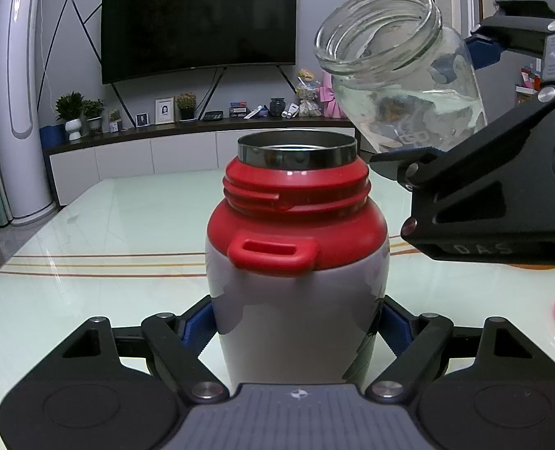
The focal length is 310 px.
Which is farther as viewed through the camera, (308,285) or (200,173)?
(200,173)

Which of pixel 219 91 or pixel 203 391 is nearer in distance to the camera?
pixel 203 391

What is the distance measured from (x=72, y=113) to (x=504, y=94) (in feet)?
9.814

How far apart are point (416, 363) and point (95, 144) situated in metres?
1.813

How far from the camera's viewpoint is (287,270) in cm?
8.4

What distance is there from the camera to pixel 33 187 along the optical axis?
1.497 m

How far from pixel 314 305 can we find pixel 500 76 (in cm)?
243.6

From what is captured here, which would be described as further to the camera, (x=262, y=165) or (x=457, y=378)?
(x=262, y=165)

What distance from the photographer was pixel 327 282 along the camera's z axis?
8.8 centimetres

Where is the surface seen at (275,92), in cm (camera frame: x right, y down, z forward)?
(-2.1, -78.6, 170.3)

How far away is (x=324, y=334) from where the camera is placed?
0.094 metres

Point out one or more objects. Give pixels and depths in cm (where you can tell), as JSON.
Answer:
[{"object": "TV cabinet", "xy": [152, 150], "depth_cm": 149.9}, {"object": "jar", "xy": [402, 76]}, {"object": "pale green glass table", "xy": [90, 273]}, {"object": "standing air conditioner", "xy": [19, 101]}]

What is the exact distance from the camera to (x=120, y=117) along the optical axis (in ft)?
5.483

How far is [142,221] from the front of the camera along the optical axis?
1.224 ft

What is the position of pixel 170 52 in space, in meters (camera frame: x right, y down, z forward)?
(-0.619, -0.969, 1.463)

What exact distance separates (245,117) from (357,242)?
169.4 cm

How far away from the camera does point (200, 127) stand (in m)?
1.479

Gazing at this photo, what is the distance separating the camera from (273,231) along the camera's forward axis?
0.086 metres
